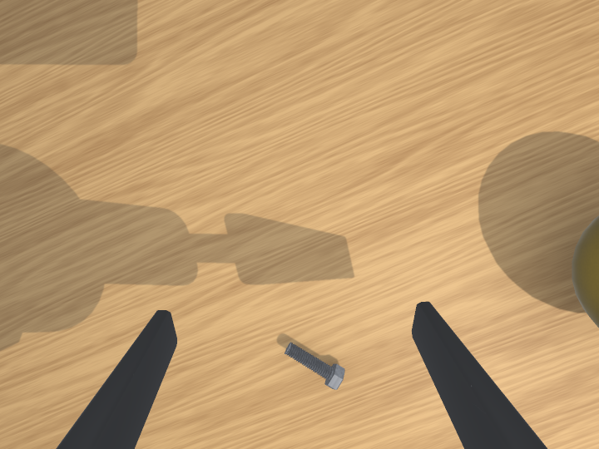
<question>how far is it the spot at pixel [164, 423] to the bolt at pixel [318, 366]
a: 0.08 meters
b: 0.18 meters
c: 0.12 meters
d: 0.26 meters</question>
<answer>a</answer>
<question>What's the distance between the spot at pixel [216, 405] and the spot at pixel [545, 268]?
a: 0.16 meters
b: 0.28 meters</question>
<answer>a</answer>
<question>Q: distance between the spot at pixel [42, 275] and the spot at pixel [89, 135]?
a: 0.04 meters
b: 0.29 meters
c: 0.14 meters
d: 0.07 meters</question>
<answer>d</answer>
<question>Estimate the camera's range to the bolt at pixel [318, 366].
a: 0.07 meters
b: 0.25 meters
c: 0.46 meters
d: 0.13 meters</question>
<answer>d</answer>
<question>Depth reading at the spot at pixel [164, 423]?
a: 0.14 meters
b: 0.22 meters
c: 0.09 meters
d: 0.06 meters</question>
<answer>a</answer>
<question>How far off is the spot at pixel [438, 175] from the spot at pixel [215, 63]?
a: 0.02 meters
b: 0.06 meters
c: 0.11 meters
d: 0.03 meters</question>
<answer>c</answer>
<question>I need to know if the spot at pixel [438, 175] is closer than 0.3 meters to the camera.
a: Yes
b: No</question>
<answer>a</answer>
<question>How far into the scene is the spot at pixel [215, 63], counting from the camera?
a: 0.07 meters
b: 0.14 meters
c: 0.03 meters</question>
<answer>b</answer>
